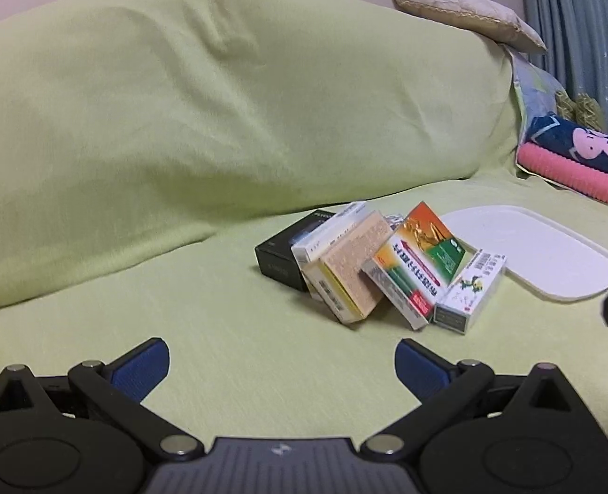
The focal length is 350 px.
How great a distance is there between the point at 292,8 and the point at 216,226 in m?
0.39

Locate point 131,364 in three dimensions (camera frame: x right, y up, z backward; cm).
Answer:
(-5.7, -3.9, -10.0)

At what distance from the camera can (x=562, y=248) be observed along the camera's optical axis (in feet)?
1.26

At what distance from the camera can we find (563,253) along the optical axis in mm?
373

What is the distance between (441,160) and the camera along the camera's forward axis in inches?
28.37

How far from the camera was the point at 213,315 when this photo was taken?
33.7 cm

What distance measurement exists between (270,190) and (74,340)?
384 millimetres

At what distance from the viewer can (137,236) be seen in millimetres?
467

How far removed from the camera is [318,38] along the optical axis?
1.724ft

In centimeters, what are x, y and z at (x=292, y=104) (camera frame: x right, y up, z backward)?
(-1.7, 24.1, -55.5)

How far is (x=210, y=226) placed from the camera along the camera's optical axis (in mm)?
526

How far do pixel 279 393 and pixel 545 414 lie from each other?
0.22 m

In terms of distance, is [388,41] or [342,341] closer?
[342,341]

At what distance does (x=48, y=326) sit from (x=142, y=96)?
328mm

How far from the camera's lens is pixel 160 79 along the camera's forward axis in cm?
42.8

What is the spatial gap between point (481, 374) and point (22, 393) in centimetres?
13.0

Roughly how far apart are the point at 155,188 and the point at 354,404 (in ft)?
1.30

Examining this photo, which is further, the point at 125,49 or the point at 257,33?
the point at 257,33

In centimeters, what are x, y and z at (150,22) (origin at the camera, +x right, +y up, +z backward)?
(-21.5, 32.9, -39.4)

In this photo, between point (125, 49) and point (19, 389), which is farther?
point (125, 49)

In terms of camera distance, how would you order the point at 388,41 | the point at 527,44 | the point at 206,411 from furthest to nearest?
1. the point at 527,44
2. the point at 388,41
3. the point at 206,411

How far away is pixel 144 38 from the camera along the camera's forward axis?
1.303ft

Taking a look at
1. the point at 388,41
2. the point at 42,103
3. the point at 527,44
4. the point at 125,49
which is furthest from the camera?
the point at 527,44
